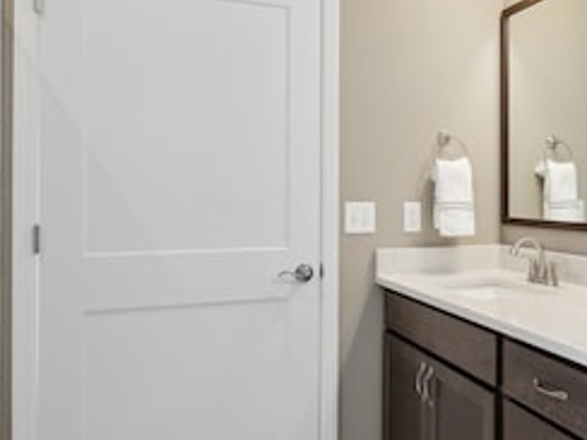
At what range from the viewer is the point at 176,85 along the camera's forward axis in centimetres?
234

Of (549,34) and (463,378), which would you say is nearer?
(463,378)

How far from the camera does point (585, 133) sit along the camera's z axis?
6.89ft

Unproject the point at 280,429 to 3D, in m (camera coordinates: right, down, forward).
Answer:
(-0.02, 0.75, 2.45)

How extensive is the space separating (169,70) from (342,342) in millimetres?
1146

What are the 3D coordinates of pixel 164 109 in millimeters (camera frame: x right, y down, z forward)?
(-400, -374, 2329)

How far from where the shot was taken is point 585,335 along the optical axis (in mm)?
1405

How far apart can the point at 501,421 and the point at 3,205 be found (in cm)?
162

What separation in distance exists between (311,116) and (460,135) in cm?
62

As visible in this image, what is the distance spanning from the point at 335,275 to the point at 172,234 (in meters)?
0.59

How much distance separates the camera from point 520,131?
247 cm

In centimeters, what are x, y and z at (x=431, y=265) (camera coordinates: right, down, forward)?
(57, 18, 256)

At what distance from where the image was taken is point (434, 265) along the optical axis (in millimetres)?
2559

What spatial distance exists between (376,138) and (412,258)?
0.49 metres

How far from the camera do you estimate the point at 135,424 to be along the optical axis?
2.35 meters

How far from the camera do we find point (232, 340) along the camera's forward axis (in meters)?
2.41

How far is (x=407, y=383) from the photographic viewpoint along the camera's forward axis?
2.28 meters

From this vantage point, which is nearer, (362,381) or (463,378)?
(463,378)

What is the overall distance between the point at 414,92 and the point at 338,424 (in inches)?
51.4

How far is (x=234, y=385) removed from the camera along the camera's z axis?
2.42 metres
